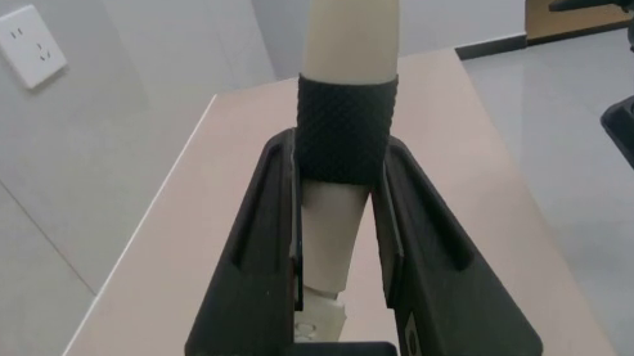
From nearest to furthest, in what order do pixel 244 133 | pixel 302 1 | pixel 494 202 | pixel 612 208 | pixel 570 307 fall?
pixel 570 307 < pixel 494 202 < pixel 244 133 < pixel 612 208 < pixel 302 1

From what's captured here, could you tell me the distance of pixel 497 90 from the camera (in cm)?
225.2

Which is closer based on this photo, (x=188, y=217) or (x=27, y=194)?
(x=27, y=194)

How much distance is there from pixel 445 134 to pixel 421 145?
0.182 feet

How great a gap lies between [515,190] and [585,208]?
1.164 meters

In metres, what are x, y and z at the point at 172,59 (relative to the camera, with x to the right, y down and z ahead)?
(-0.321, -0.263, 0.913)

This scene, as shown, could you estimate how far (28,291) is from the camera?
1.614 ft

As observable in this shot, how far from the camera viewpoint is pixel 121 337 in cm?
52.8

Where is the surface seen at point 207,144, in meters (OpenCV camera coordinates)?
(-0.241, -0.073, 0.915)

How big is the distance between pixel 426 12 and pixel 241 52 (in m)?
1.398

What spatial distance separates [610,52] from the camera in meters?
2.363

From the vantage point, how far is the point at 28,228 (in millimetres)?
502

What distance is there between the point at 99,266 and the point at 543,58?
2585 millimetres

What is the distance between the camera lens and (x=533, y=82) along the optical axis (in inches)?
88.27

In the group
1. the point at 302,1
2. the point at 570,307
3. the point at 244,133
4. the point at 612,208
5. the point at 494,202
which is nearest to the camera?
the point at 570,307

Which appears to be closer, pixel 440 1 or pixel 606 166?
pixel 606 166

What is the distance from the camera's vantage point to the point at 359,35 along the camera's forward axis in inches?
3.52

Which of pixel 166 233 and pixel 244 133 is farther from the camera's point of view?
pixel 244 133

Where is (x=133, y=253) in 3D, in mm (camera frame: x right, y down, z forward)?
(-295, 122, 663)

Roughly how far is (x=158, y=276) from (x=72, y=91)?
0.302 meters

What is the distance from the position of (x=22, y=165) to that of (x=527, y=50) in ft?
8.875

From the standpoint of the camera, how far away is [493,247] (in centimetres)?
51.7

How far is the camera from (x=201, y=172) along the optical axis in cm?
82.5
